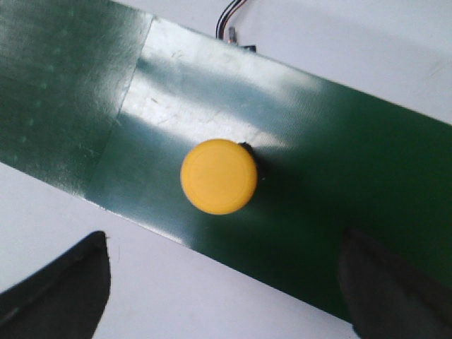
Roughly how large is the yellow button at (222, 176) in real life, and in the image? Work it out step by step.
Physical size: about 3.2 cm
Opposite edges: (181, 176), (257, 176)
Apparent size = 257 - 181 = 76 px
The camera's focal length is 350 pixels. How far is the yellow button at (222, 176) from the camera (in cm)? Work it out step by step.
Distance from the camera = focal length * physical size / apparent size = 350 * 3.2 / 76 = 14.7 cm
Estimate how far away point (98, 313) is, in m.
0.106
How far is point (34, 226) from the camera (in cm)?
33.6
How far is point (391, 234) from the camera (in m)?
0.229
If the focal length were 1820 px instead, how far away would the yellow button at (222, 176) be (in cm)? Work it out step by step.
Distance from the camera = focal length * physical size / apparent size = 1820 * 3.2 / 76 = 76.6 cm
